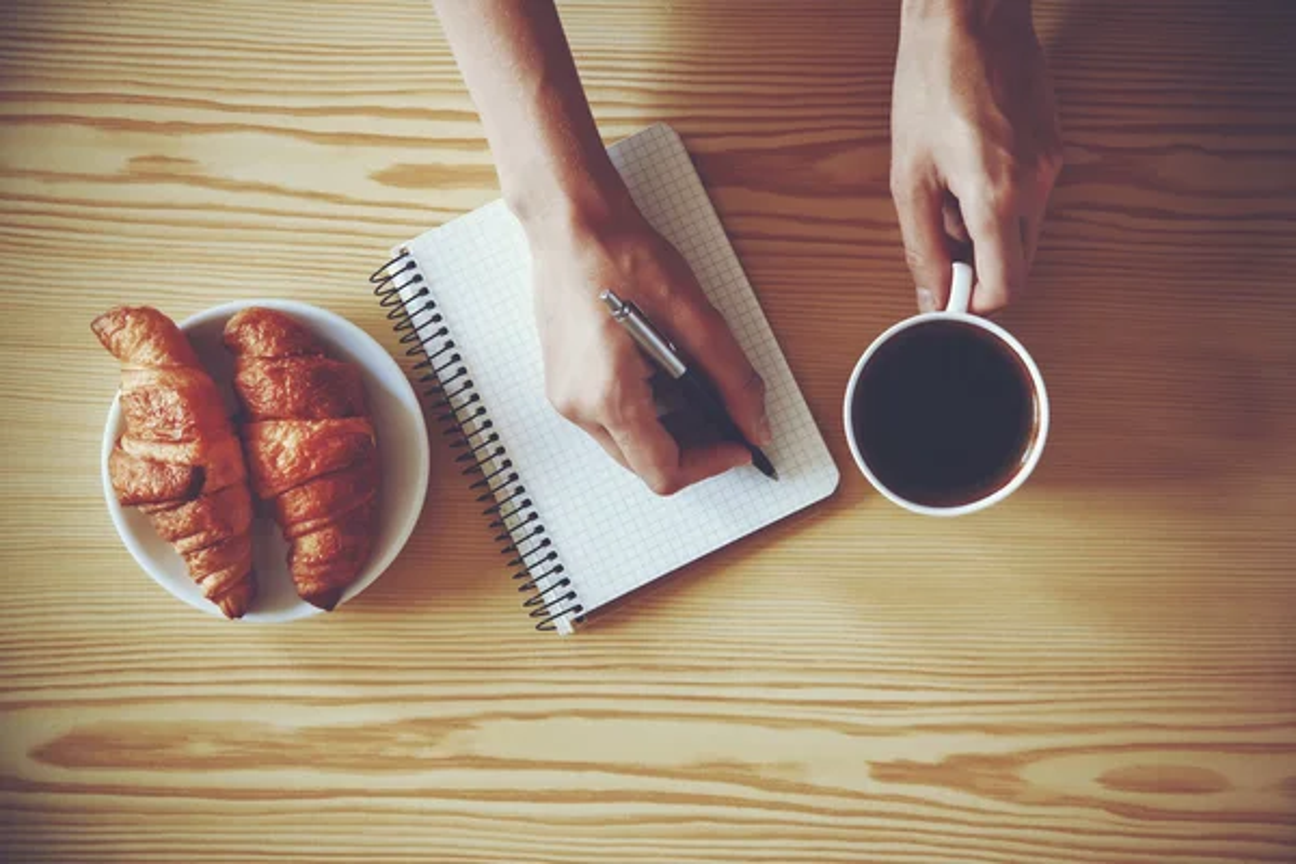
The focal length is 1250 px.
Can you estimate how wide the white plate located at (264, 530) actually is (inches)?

About 6 inches.

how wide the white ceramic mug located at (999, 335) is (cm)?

It measures about 9 centimeters.

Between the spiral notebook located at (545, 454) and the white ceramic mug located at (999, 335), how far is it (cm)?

Around 24 centimeters, point to point.

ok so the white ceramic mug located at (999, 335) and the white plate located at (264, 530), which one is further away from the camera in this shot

Farther: the white plate

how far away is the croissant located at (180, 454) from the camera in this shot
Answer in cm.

Approximately 60 centimeters.

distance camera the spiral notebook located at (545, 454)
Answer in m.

0.65 meters from the camera.

